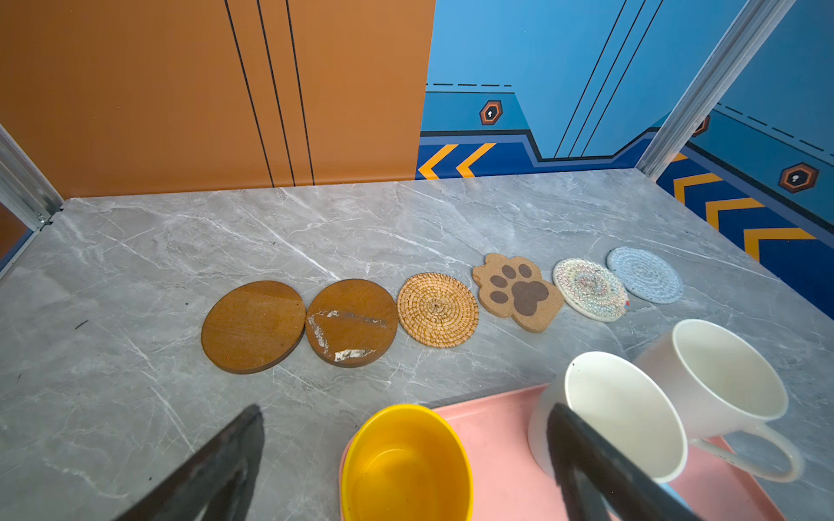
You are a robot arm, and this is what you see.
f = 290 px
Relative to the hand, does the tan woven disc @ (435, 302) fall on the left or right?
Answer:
right
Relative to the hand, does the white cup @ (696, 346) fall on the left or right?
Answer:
right
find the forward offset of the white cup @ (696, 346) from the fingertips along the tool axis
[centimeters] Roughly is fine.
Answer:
15 centimeters
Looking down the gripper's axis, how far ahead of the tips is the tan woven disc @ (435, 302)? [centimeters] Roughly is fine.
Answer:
26 centimeters
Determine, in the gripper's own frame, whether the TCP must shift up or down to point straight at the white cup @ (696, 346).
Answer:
down
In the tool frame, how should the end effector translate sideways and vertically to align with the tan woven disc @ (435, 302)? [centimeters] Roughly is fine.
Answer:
right by 4 centimeters, down by 14 centimeters
